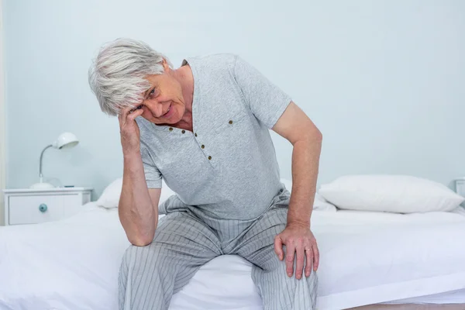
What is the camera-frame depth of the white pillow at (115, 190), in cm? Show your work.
Opposite edges: (97, 200), (174, 193)
Physical size across the view ≈ 39.3 cm
Size in pixels = sqrt((174 - 97)^2 + (200 - 193)^2) = 77 px
Focal length ≈ 480 px
Distance = focal length * physical size / size in pixels = 480 * 39.3 / 77 = 245.0 cm
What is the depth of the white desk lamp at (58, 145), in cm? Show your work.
Opposite edges: (68, 132), (37, 189)
Physical size across the view ≈ 38.5 cm
Size in pixels = sqrt((68 - 37)^2 + (189 - 132)^2) = 65 px
Distance = focal length * physical size / size in pixels = 480 * 38.5 / 65 = 284.3 cm
